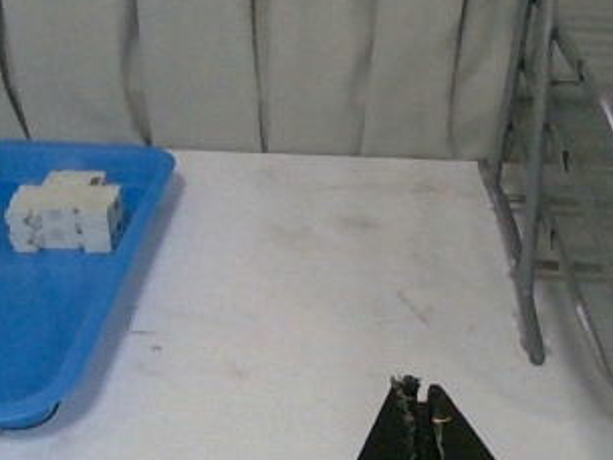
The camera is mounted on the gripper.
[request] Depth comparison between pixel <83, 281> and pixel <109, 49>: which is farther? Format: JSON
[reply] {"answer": "pixel <109, 49>"}
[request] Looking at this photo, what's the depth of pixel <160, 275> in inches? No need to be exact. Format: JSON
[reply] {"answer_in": 23}
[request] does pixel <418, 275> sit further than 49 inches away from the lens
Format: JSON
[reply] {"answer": false}
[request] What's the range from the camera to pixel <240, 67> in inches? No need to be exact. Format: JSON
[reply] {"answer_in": 27}
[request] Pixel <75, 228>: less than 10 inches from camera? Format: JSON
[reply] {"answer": false}
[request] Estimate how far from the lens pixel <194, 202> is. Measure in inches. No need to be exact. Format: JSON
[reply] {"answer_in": 27}
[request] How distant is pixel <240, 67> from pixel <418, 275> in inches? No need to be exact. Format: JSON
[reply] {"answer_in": 10}
